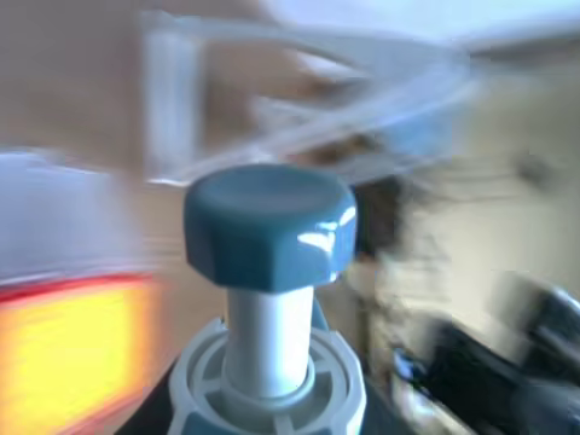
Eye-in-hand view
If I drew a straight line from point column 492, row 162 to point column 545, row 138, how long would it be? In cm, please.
About 27.2 centimetres.

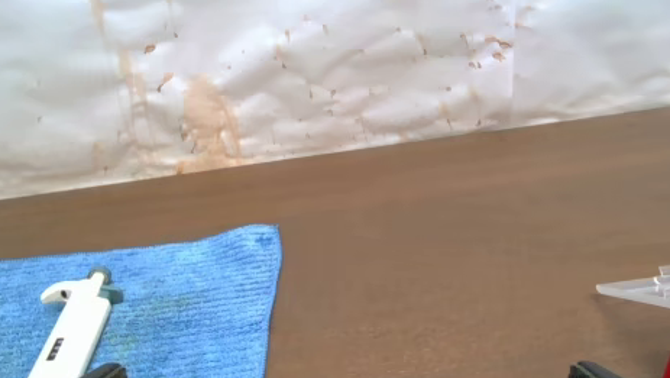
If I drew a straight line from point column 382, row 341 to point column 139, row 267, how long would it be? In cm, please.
About 24.1 centimetres.

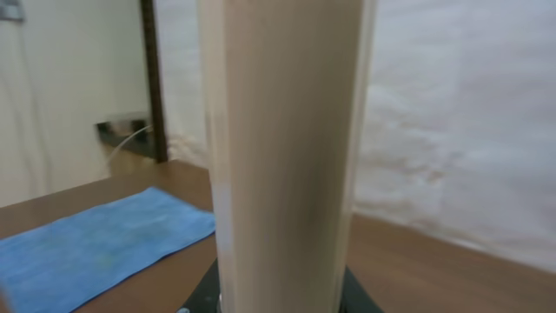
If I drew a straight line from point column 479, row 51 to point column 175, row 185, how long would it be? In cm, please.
About 69.3 centimetres.

